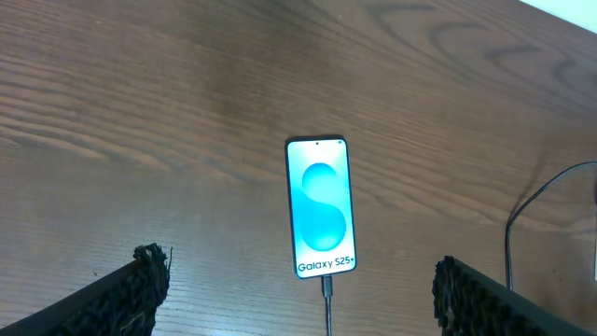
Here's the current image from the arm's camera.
fingertips to the phone seen at (322, 207) under 0.12 m?
(1) Yes (2) No
Answer: 2
